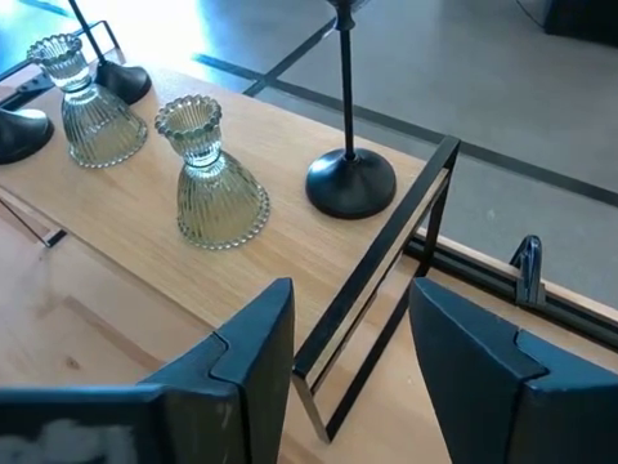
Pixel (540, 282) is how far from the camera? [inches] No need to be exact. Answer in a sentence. Seen from the camera, pixel (540, 282) lies at a depth of 16in.
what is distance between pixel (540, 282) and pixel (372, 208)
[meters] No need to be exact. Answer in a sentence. The real-world distance between pixel (540, 282) and pixel (372, 208) is approximately 0.21m.
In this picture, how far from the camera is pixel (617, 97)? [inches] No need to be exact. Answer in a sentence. Looking through the camera, pixel (617, 97) is about 74in away.
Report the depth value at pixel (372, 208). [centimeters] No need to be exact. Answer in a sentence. Pixel (372, 208) has a depth from the camera of 30cm.
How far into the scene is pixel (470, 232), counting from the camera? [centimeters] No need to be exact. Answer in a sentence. Pixel (470, 232) has a depth from the camera of 149cm.
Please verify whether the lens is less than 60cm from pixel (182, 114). yes
